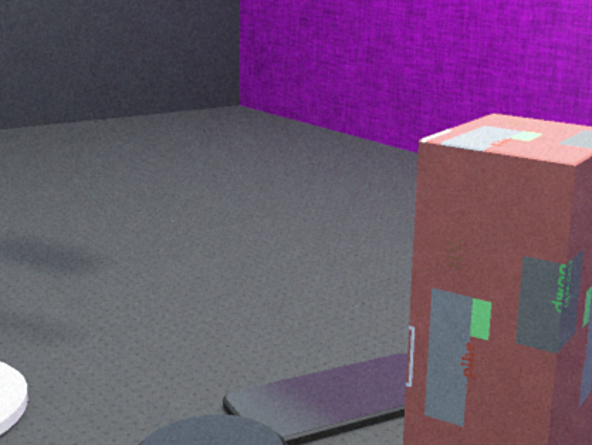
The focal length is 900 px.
From this vantage point, how far off is the phone located at (327,400)? Reply in plain English. -> 59.8 centimetres or so.
Distance of the spot at pixel (351,356) from the lens? Reply in plain English. -> The spot at pixel (351,356) sits about 68.0 centimetres away.
depth from camera for the spot at pixel (311,435)
Reply in plain English. -> Somewhere near 56.2 centimetres.
closer one? the spot at pixel (230,444) / the spot at pixel (428,414)
Reply in plain English. -> Pretty sure it's the spot at pixel (428,414).
Distance from camera to the spot at pixel (587,333): does it exceed 17 centimetres? -> Yes
